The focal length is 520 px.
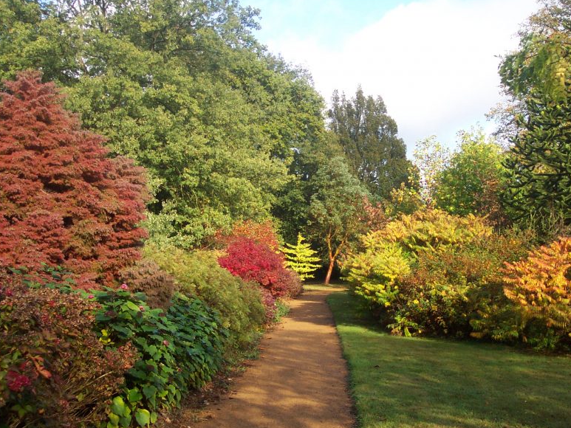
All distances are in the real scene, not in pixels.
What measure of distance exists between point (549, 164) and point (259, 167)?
12.8 meters

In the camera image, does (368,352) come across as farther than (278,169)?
No

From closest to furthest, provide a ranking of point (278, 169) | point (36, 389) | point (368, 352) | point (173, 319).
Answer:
1. point (36, 389)
2. point (173, 319)
3. point (368, 352)
4. point (278, 169)

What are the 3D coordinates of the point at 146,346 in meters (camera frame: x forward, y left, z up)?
(5.25, 1.40, -1.34)

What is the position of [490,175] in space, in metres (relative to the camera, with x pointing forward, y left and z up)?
(22.01, -8.72, 1.65)

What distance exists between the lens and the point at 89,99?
1876 centimetres

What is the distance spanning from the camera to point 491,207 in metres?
19.1

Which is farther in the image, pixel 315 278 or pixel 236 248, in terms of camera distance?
pixel 315 278

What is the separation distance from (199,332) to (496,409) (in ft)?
12.6

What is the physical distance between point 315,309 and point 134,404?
1456 centimetres

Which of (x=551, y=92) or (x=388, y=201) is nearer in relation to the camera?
(x=551, y=92)

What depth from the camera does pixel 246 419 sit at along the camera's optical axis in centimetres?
586

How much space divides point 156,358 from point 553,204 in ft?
39.0

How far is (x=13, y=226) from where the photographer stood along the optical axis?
8489mm

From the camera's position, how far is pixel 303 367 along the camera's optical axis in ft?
29.2

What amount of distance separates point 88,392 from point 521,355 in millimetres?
8183

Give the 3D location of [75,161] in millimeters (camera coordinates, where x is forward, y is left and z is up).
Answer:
(9621, 3840, 966)

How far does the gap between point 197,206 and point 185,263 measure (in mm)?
10870

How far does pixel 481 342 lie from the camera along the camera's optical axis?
11.1 metres

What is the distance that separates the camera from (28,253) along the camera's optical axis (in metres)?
8.24

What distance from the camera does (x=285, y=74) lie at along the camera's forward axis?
3358 centimetres

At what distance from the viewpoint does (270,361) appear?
931 cm

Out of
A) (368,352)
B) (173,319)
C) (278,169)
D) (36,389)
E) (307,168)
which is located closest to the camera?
(36,389)
